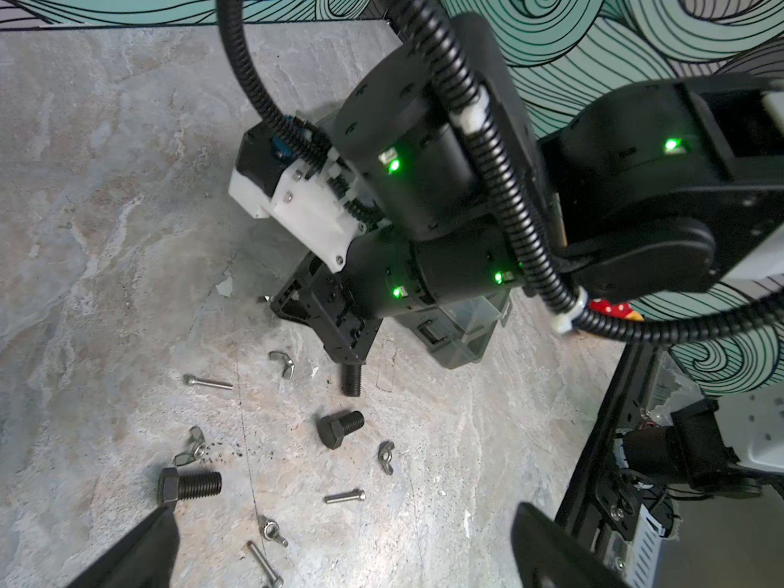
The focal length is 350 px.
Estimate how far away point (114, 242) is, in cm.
30.2
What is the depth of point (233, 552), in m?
0.25
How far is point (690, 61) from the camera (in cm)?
48.3
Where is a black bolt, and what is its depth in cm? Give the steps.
Position in the image: (195, 485)
Edge pixels: (158, 485), (219, 492)
Span in the image = √((219 − 158)² + (492 − 485)²) = 61 px
Real span ≈ 4.1 cm
Depth = focal length × real span ÷ span in the image = 350 × 4.1 ÷ 61 = 23.5 cm
